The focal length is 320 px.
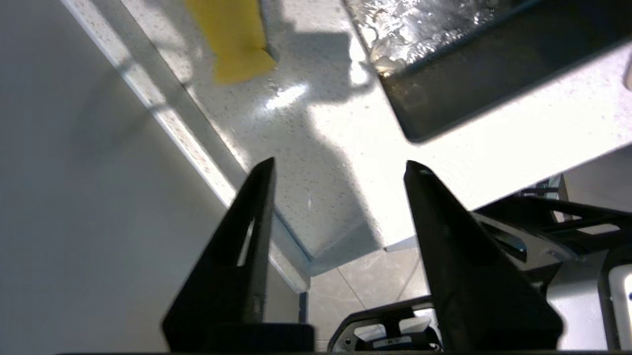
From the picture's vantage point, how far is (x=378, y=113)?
0.296 metres

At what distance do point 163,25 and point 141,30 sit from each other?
1.8 cm

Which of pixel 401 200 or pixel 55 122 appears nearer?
pixel 55 122

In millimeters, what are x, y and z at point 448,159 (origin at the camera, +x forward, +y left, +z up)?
(318, -130, 23)

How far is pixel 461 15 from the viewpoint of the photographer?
45.0cm

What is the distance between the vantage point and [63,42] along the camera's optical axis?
201mm

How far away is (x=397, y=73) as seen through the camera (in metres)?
0.481

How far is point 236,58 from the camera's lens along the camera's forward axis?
254 millimetres

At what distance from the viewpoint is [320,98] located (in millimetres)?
290

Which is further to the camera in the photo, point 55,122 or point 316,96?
point 316,96

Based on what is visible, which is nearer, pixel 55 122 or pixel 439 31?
pixel 55 122

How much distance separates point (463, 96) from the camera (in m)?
0.348

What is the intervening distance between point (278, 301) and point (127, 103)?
21.2 cm

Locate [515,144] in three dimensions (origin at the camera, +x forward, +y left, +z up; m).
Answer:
(0.311, -0.193, 0.038)

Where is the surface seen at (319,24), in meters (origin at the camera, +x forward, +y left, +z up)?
(0.261, -0.002, 0.129)

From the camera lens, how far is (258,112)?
0.968 feet

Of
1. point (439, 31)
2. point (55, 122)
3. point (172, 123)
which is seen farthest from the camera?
point (439, 31)

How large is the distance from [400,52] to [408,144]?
225mm

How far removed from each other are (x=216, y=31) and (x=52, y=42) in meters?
0.104

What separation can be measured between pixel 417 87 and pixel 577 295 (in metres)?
0.306

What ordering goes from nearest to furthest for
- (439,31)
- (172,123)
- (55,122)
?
(55,122) < (172,123) < (439,31)

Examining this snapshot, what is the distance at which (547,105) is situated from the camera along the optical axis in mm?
293

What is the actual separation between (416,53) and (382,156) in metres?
0.241
